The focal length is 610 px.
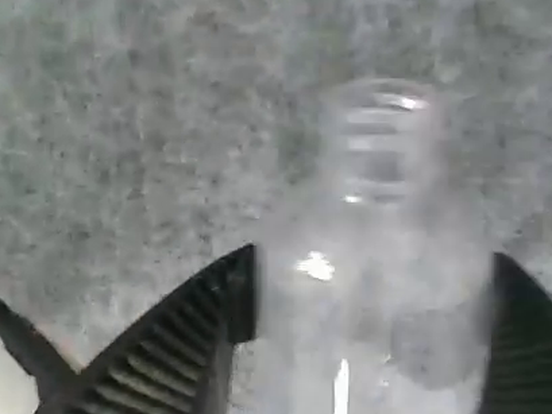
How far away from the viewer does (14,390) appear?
0.517 feet

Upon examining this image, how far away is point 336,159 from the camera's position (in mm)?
122

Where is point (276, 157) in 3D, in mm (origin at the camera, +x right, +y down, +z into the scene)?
(0, -10, 126)

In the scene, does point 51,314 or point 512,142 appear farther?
point 51,314

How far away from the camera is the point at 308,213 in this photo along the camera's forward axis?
12.6 cm

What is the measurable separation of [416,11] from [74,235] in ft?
0.292

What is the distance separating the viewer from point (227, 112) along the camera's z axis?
0.403 feet

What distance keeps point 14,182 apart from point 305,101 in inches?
2.64

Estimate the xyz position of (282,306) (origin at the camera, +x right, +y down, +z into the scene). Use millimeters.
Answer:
(2, 21, 131)

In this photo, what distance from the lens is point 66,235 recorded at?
0.468 ft

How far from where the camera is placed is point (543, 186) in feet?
0.386

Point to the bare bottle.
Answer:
(375, 190)

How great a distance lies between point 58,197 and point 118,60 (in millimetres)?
35

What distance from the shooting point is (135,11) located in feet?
0.382

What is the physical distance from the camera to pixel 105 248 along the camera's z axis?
143 mm

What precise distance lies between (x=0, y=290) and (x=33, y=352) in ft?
0.057

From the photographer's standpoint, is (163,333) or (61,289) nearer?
(163,333)
